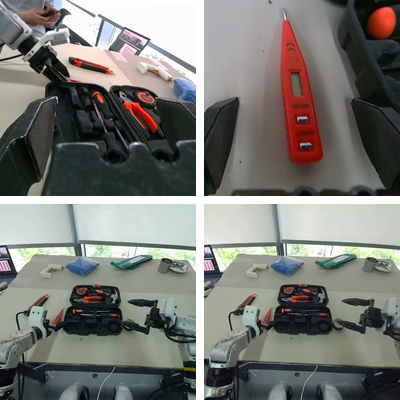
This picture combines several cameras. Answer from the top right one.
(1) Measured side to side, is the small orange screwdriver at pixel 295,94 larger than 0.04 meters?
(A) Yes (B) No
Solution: (B) No
